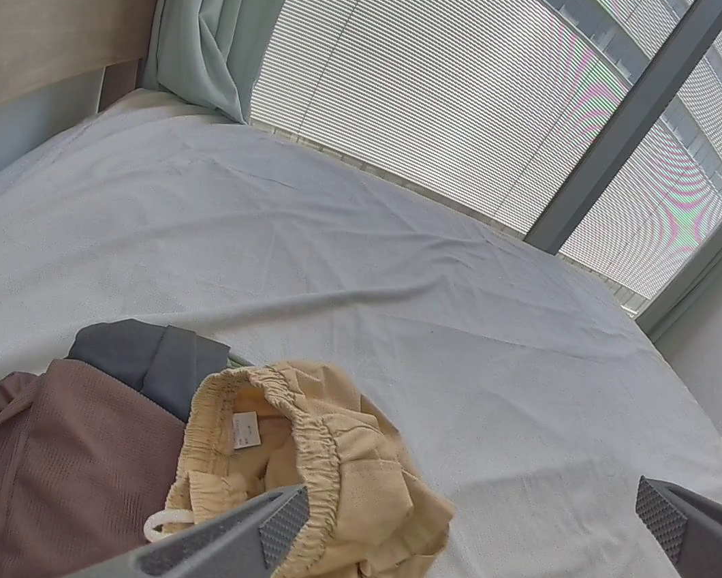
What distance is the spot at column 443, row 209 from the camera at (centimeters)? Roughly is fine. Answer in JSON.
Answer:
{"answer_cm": 118}
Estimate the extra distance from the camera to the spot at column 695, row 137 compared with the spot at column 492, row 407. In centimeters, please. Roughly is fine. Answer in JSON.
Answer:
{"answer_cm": 57}
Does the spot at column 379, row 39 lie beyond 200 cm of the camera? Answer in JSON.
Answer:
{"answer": false}
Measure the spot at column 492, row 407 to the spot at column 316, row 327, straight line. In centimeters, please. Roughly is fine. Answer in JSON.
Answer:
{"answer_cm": 29}
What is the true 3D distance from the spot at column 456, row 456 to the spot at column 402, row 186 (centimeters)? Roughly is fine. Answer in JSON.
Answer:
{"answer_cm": 106}
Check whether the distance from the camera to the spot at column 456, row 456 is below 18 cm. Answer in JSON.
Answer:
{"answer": false}
